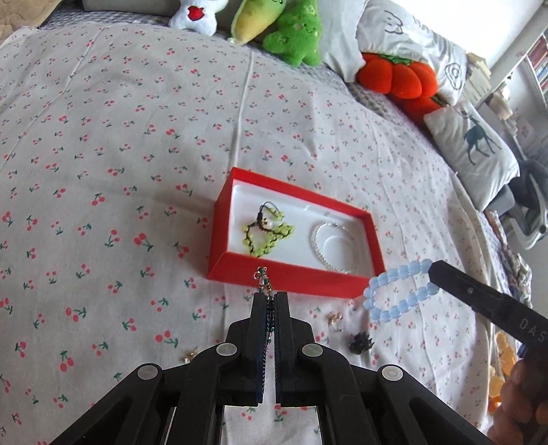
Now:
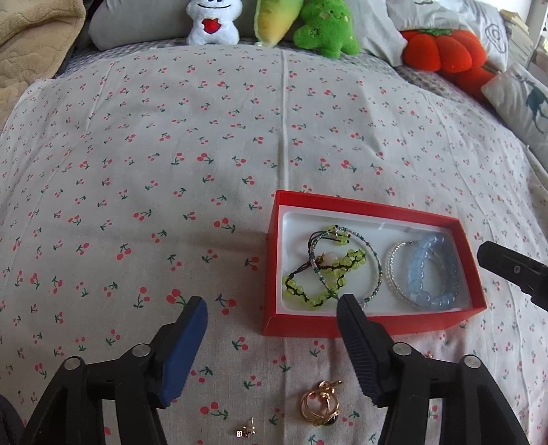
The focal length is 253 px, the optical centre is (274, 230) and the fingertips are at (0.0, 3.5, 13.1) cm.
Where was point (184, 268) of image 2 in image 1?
[150, 218]
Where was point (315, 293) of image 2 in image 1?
[260, 245]
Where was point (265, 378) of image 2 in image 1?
[209, 312]
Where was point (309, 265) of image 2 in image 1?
[256, 225]
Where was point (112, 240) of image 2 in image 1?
[88, 188]
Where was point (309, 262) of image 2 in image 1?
[257, 222]
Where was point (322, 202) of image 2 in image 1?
[265, 182]
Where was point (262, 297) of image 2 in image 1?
[208, 249]
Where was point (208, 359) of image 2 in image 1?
[165, 292]
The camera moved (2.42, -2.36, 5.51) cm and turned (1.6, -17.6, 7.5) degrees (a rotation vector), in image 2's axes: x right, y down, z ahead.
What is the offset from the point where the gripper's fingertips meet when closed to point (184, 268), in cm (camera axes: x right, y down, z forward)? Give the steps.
Same point in image 1: (150, 218)
Lens distortion: too large to triangulate
Depth by eye ≈ 18.8 cm
Right of the camera ≈ -7.1 cm
Down from the camera ≈ 3.0 cm
From the fingertips = (right, down, depth) - fingertips = (-7.1, 3.0, 18.8) - (0.0, 3.5, 13.1) = (-7.1, -0.5, 5.7) cm
Between the fingers? no
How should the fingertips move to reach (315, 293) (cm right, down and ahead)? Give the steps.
Same point in image 1: (260, 245)
Lens distortion: small
Corrected for the turn = (260, 245) rotated by (-1.6, 17.6, -7.5) degrees = (342, 249)
Shift in y = 249 - 293 = -44 px
Pixels from centre = 249 - 230 = 19 px
Depth = (focal length * move down - pixels from centre * move ahead) / shift = (253 * (-2.36) - 19 * 5.51) / (-44) = (-597.08 - 104.69) / (-44) = -701.77 / (-44) = 15.9 cm
Right of the camera ≈ 2.7 cm
Down from the camera ≈ 4.1 cm
From the fingertips = (right, down, depth) - fingertips = (2.7, 4.1, 15.9) - (0.0, 3.5, 13.1) = (2.7, 0.6, 2.8) cm
Between the fingers? no
